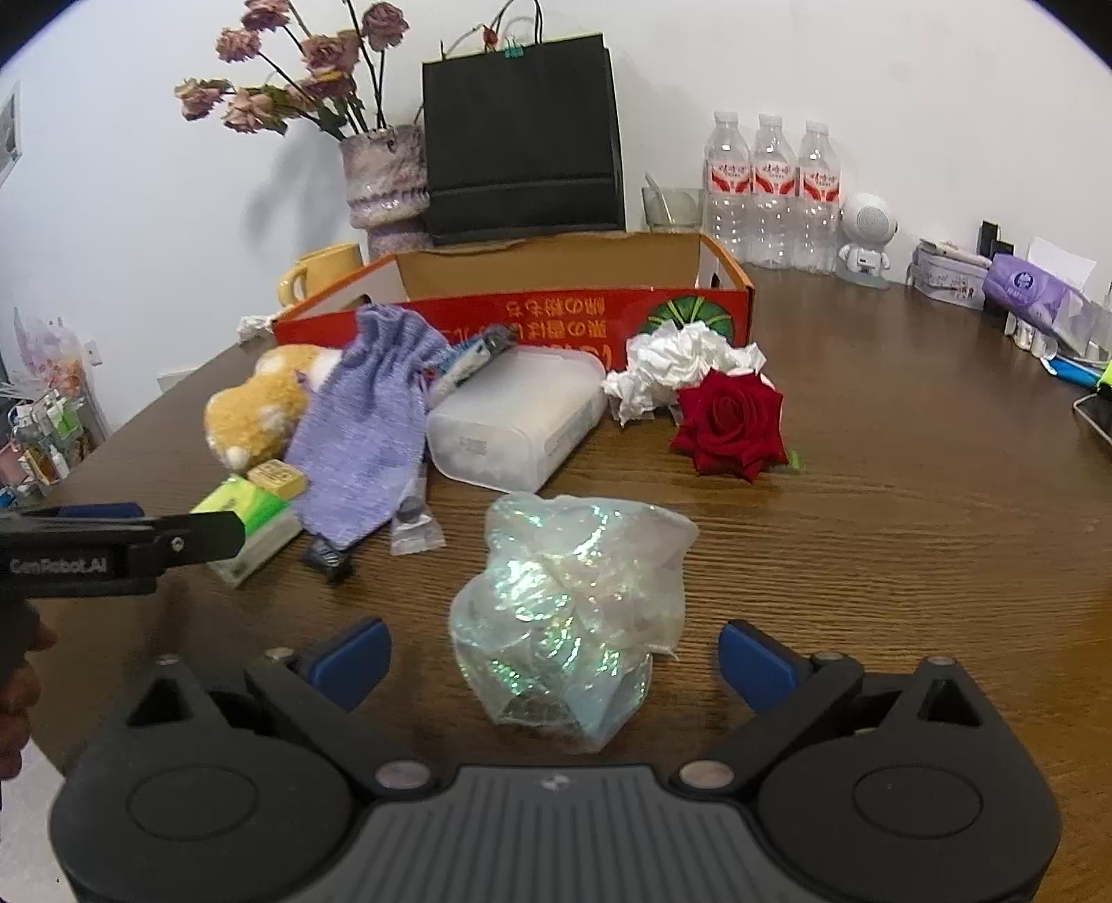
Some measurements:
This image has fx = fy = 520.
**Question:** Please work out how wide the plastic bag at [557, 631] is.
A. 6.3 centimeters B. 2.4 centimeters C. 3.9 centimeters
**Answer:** A.

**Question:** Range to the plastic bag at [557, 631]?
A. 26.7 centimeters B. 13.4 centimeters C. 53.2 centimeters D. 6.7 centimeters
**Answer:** B.

